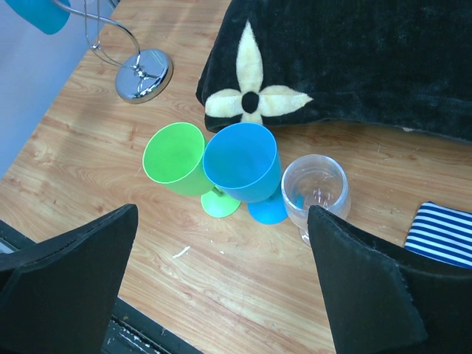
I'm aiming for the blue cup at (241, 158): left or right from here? right
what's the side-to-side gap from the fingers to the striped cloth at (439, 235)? right by 10.3 inches
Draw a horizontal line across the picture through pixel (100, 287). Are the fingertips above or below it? above
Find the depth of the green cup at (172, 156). 15.5 inches
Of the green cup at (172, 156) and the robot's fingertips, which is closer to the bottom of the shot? the robot's fingertips
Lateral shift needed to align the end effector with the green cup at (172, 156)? left by 3.0 inches
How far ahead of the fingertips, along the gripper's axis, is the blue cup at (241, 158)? 7.0 inches
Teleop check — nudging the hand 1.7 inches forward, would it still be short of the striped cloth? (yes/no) yes
